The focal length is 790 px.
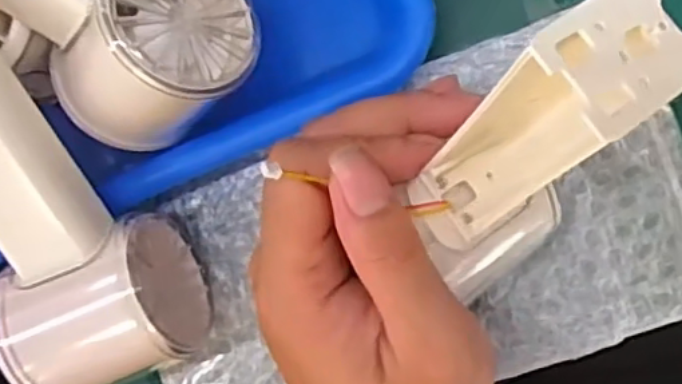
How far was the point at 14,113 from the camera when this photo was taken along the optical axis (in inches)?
10.62

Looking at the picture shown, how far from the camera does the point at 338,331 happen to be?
0.231m

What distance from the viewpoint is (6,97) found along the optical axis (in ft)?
0.879

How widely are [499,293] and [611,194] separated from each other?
5.7cm

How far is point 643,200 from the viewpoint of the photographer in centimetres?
29.0

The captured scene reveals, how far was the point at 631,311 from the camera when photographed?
290 mm

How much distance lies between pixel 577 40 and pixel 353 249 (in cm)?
9.6

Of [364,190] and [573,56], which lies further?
[364,190]

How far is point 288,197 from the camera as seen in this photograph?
22.9 centimetres

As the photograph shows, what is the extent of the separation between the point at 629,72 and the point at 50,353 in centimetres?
22.5

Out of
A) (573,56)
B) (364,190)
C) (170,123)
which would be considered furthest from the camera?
(170,123)

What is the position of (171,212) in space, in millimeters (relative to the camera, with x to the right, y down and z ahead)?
(-68, 8, 326)

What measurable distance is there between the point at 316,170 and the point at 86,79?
10.4cm

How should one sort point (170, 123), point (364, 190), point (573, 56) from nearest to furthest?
point (573, 56) → point (364, 190) → point (170, 123)

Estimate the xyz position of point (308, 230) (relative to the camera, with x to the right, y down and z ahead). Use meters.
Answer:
(-0.009, 0.011, 0.231)

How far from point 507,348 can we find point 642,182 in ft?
0.265

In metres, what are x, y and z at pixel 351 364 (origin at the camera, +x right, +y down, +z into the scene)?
(0.004, 0.050, 0.232)

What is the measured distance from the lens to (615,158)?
29.1cm

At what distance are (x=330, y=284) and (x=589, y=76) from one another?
0.107 meters

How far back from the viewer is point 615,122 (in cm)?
14.9

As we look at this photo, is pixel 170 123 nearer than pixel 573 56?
No

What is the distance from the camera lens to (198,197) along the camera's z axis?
327mm
